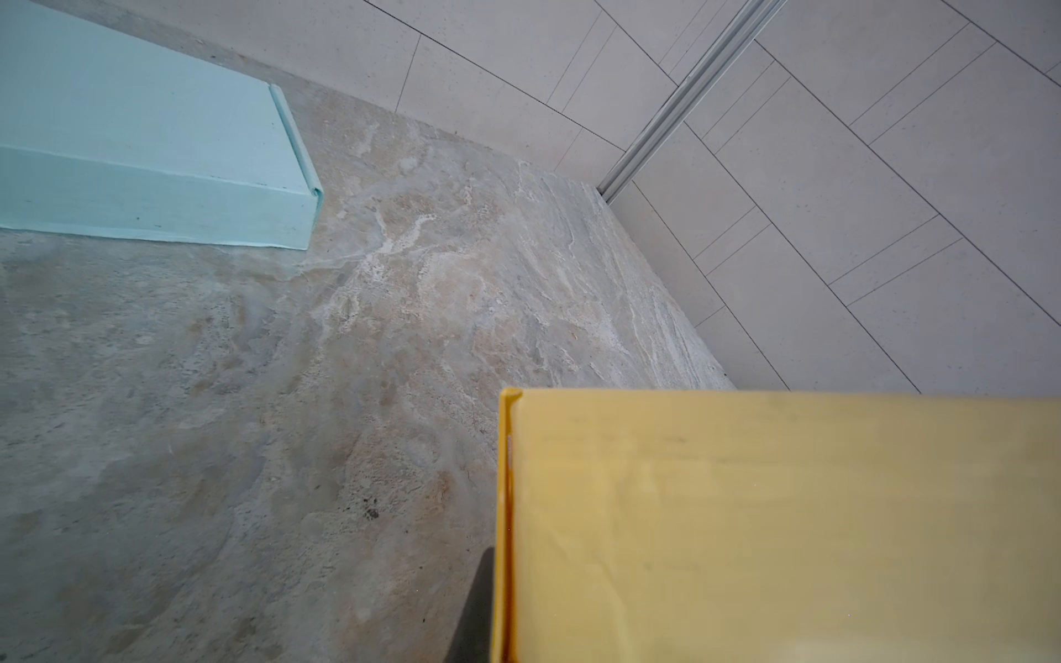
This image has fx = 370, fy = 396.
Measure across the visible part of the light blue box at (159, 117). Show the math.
Real size ≈ 11.2 cm
Opposite edges: (152, 239), (164, 48)
Size in the image = √((164 - 152)² + (239 - 48)²) = 191 px
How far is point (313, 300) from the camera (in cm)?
23.6
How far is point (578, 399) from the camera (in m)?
0.068
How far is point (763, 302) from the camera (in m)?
0.618
